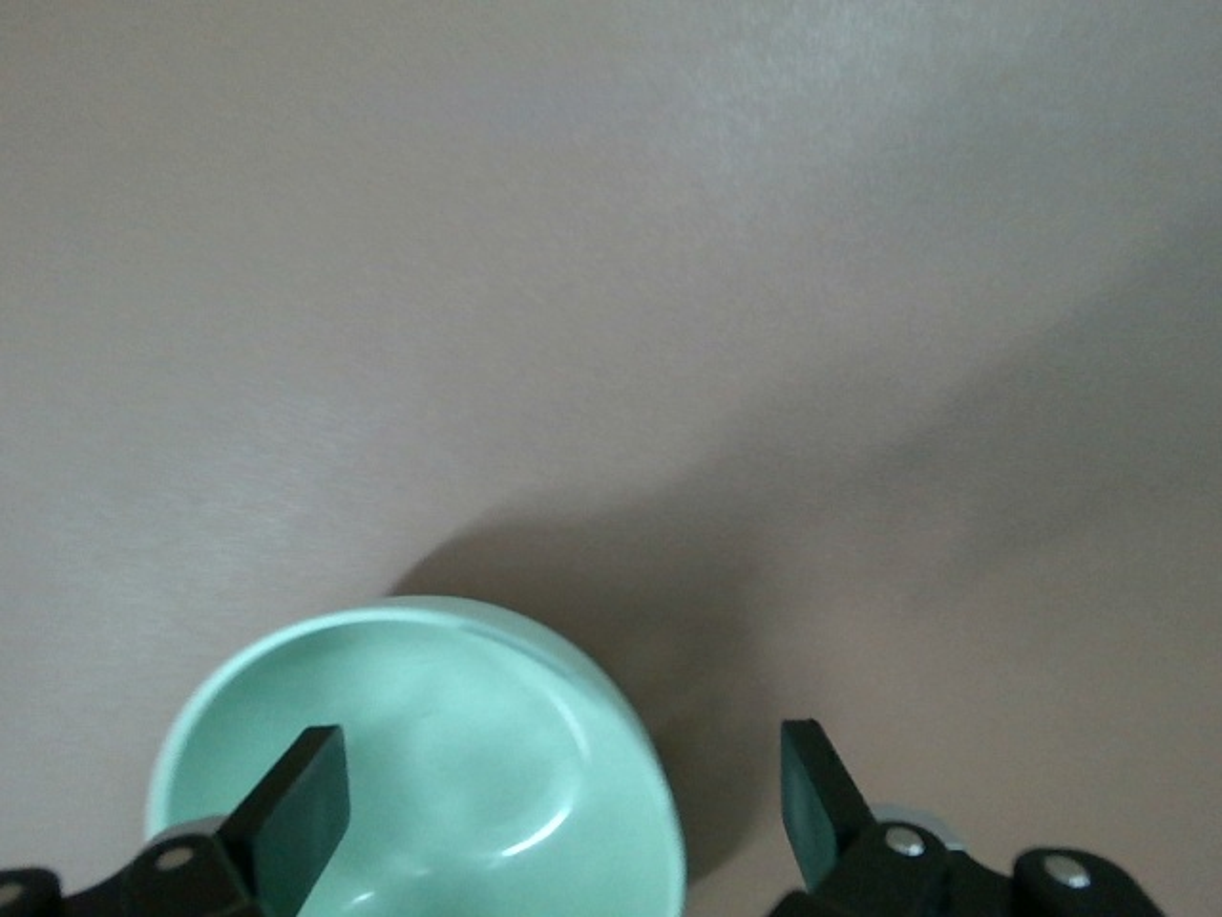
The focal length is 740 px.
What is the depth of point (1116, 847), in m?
0.23
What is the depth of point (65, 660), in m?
0.25
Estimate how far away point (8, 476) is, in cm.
23.8
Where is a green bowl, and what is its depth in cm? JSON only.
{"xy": [510, 793], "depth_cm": 22.7}
